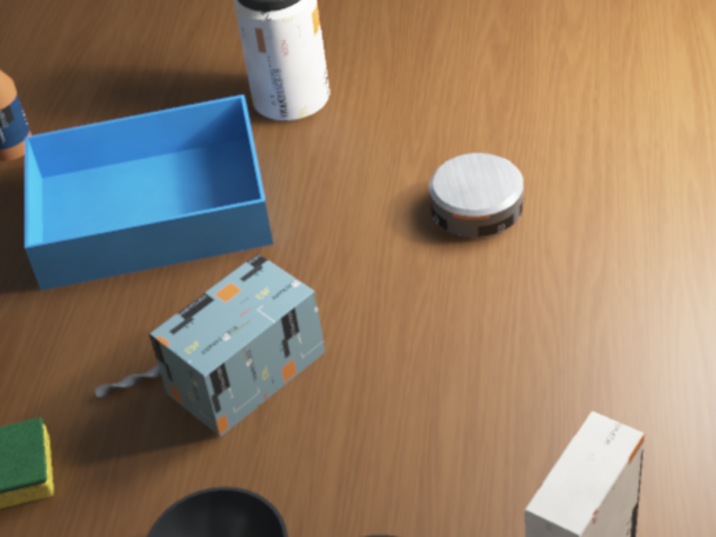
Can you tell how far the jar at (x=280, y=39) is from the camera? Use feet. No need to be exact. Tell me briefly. Estimated at 4 feet.
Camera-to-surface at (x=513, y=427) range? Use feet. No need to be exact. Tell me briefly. I'd say 3 feet.
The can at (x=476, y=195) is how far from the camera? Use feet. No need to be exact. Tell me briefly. About 4 feet from the camera.
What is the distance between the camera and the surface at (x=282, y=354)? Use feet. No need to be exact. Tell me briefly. It's 4 feet away.
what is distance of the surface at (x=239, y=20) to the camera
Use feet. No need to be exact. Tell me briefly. 4 feet or so.
